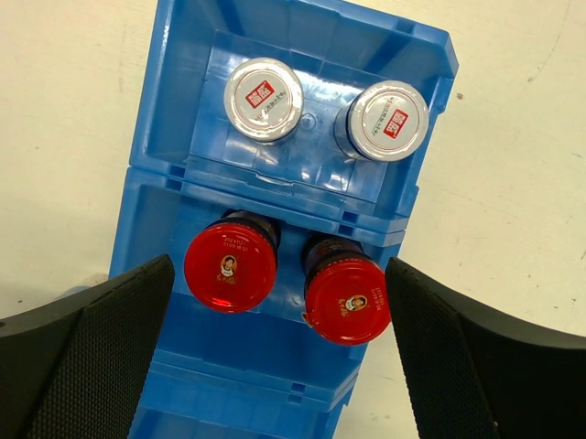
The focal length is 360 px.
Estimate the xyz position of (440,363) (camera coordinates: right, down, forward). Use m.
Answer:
(0.039, 0.037, 0.094)

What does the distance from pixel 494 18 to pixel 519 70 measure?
0.189 ft

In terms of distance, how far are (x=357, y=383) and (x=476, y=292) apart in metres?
0.18

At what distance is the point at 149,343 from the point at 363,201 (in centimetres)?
29.4

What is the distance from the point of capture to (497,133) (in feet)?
1.23

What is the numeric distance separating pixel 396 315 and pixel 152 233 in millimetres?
252

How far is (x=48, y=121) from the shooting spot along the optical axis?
36.7 cm

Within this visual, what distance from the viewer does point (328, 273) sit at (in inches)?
10.11

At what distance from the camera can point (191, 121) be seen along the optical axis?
352 millimetres

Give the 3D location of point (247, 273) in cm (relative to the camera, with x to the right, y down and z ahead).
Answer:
(-3.2, 3.4, 25.6)

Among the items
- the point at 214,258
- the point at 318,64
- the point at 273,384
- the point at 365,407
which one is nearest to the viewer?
the point at 214,258

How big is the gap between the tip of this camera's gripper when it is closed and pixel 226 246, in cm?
11.0

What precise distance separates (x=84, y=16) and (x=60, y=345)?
0.39 metres

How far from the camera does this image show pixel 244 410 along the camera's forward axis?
0.43 meters

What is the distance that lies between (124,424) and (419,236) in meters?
0.35

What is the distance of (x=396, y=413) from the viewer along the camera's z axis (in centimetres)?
43.6

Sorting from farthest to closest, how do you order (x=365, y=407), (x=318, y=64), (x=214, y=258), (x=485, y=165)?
(x=365, y=407)
(x=485, y=165)
(x=318, y=64)
(x=214, y=258)

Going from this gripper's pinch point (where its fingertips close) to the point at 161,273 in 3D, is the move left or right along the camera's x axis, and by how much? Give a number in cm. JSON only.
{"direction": "left", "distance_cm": 4.5}

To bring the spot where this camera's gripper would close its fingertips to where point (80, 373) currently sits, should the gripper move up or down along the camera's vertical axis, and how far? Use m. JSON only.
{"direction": "down", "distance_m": 0.020}

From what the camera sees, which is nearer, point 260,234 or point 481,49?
point 260,234

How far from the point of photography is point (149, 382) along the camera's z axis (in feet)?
1.38

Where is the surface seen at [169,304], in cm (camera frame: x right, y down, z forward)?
(-12.9, 8.3, 37.3)

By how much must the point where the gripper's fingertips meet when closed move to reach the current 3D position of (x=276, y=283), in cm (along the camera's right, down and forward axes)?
(-1.2, 4.9, 25.1)

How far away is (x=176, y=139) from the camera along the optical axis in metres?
0.32

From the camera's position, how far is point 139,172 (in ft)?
0.88

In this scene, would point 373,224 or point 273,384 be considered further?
point 273,384

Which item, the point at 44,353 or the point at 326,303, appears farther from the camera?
the point at 326,303
